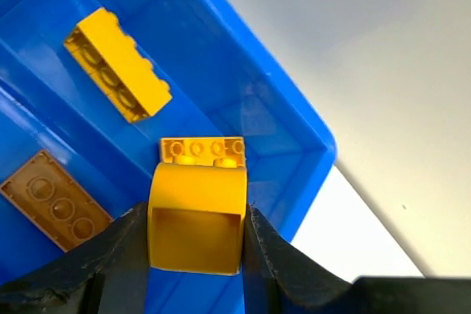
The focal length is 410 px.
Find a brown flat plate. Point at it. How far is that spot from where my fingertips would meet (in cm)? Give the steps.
Where the fingertips would meet: at (195, 214), depth ≈ 14.9 cm
Brown flat plate: at (55, 199), depth ≈ 22.4 cm
Forward = object depth - fingertip depth = 22.4 - 14.9 = 7.5 cm
Right of the fingertips ≈ -8.1 cm
Down from the fingertips ≈ 0.0 cm
Distance = √(forward² + right² + down²) = √(7.5² + (-8.1)² + 0.0²) = 11.0 cm
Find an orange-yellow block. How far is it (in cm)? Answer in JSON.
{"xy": [196, 212], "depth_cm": 13.4}
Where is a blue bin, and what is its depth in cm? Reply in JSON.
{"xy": [294, 114], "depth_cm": 23.6}
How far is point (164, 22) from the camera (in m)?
0.234
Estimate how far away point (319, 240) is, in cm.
34.8
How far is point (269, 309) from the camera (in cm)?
7.2
